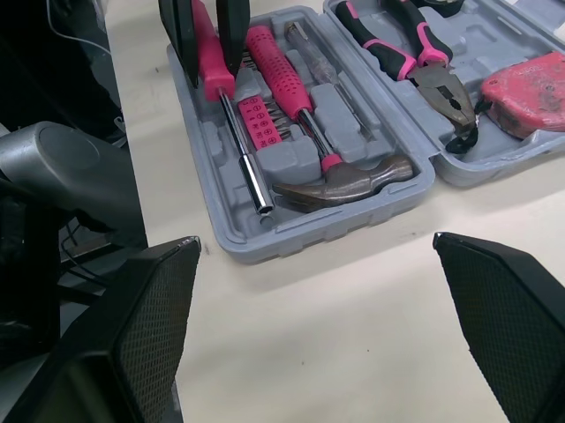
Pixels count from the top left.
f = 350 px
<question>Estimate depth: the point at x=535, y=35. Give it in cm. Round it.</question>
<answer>about 24 cm</answer>
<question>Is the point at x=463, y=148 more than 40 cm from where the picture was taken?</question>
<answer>no</answer>
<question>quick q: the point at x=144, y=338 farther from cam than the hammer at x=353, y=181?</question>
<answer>no</answer>
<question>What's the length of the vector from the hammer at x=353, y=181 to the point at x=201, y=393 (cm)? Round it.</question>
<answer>about 13 cm</answer>
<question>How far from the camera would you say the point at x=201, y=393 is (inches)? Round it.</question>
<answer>about 6 in</answer>
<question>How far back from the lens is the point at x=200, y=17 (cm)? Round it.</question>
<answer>about 24 cm</answer>
